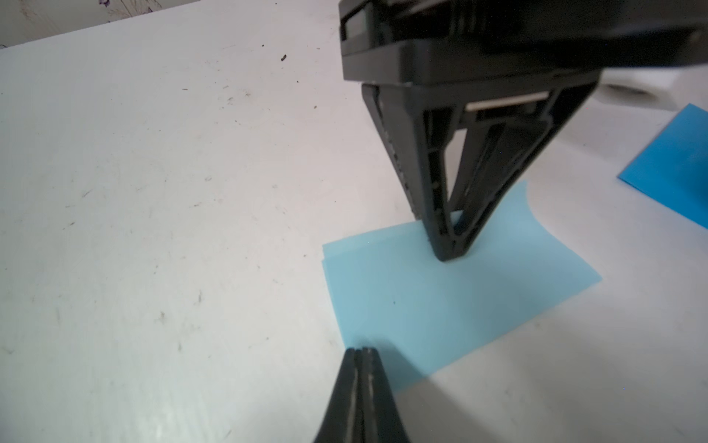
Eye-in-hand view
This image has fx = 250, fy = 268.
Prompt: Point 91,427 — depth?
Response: 9.2 centimeters.

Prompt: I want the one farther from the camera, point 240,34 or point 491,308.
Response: Point 240,34.

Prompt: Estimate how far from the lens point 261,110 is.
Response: 20.5 centimeters.

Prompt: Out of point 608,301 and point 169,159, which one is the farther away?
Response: Point 169,159.

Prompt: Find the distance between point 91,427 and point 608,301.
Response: 21.7 centimeters.

